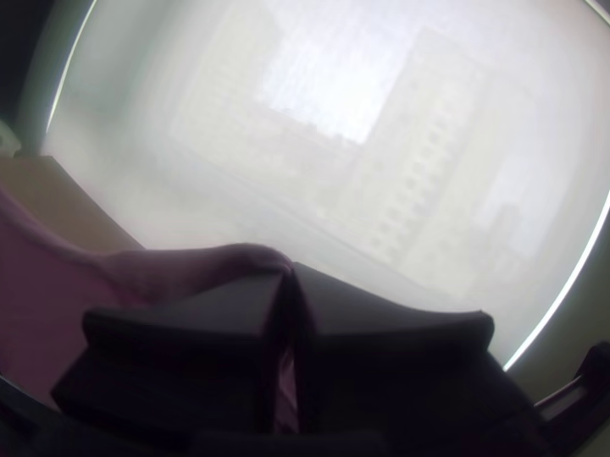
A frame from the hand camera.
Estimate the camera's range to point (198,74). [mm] 641 mm
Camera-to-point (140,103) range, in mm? 704 mm
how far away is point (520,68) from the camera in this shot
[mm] 458 mm
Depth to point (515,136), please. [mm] 507 mm
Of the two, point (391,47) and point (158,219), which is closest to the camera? point (391,47)
